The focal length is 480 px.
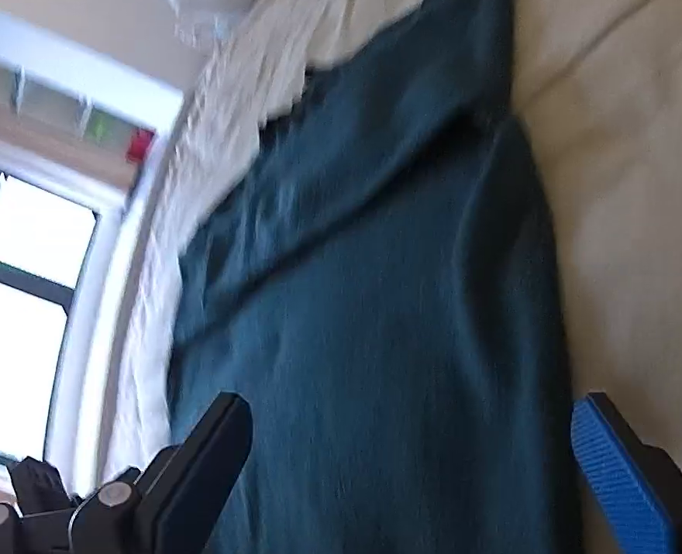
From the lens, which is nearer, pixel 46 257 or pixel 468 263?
pixel 468 263

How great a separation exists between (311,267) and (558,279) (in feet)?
0.652

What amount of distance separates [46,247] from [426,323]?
9.308 ft

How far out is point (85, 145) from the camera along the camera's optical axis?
244.3cm

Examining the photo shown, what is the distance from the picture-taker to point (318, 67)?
0.471 meters

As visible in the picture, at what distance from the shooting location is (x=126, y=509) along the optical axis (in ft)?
0.234

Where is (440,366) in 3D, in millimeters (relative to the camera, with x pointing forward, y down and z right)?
(199, 39, 42)

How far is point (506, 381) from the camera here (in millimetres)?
166

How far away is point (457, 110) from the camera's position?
0.235 metres

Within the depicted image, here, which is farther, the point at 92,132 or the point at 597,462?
the point at 92,132

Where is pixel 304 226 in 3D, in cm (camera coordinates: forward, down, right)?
(36.1, -3.8, -2.8)

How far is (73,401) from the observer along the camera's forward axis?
7.011 ft

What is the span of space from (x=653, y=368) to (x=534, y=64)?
0.166m

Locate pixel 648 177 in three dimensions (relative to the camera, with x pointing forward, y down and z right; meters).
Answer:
(0.144, -0.036, 0.110)

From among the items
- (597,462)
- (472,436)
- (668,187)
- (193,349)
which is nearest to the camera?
(597,462)

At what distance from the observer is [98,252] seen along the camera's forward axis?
2529 millimetres

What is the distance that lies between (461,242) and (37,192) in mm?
2990

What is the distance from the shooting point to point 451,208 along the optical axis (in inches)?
8.98

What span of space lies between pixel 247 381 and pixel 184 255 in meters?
0.335

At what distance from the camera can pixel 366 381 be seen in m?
0.240

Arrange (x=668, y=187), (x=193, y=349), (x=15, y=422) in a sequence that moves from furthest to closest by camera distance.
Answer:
(x=15, y=422)
(x=193, y=349)
(x=668, y=187)

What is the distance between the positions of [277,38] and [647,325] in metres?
0.790
